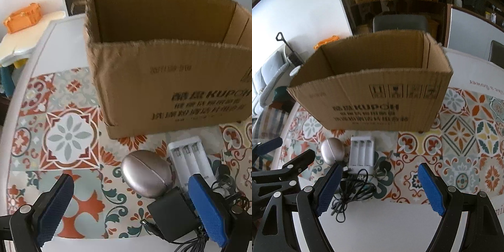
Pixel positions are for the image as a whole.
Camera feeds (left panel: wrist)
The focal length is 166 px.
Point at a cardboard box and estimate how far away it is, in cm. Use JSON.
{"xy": [186, 88], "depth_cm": 13.8}
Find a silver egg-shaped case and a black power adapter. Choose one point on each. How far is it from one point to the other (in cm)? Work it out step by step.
Silver egg-shaped case: pixel (146, 173), depth ≈ 17.6 cm
Black power adapter: pixel (172, 213), depth ≈ 15.3 cm
Offset in the image plane ≈ 4.7 cm
Depth offset = 17.6 - 15.3 = 2.3 cm
Total distance = √(offset in the image plane² + depth offset²) = √(4.7² + 2.3²) = 5.2 cm
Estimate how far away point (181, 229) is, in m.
0.14
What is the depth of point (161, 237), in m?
0.16
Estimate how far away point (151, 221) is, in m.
0.18
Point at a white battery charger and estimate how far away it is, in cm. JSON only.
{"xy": [191, 161], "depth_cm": 20.2}
